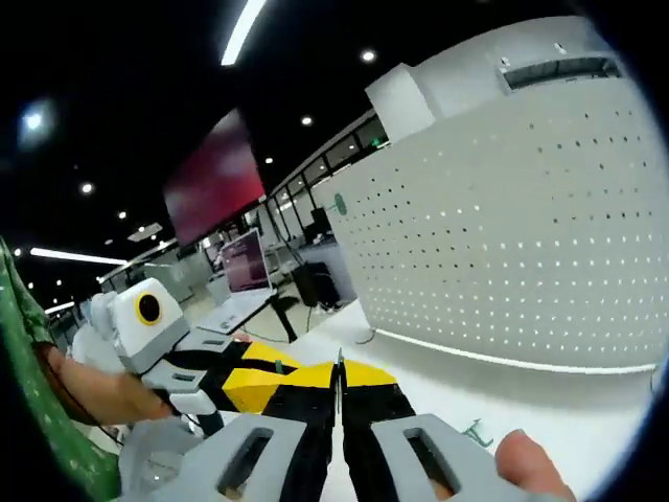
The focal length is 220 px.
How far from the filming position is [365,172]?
13.63 inches

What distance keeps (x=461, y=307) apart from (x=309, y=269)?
2.49 metres

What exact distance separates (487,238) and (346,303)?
8.013 ft

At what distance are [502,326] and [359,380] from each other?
292 millimetres

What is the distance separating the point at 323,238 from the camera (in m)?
2.96

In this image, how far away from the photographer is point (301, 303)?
3235 millimetres

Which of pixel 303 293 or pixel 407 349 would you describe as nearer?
pixel 407 349

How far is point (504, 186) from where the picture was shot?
0.621ft

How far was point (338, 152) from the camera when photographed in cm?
425.5

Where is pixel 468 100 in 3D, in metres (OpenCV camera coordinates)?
(1.487, -1.797, 1.698)

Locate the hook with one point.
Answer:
(339,363)

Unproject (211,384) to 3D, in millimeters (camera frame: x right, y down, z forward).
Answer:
(-79, 78, 105)

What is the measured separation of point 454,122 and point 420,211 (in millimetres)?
138

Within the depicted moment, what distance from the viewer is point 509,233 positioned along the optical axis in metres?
0.20

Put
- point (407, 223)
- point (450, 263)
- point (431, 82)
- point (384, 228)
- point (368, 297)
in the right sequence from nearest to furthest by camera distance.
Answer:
point (450, 263) → point (407, 223) → point (384, 228) → point (368, 297) → point (431, 82)

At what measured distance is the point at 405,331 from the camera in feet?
1.43

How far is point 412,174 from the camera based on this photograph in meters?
0.28

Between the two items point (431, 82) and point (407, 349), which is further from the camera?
point (431, 82)
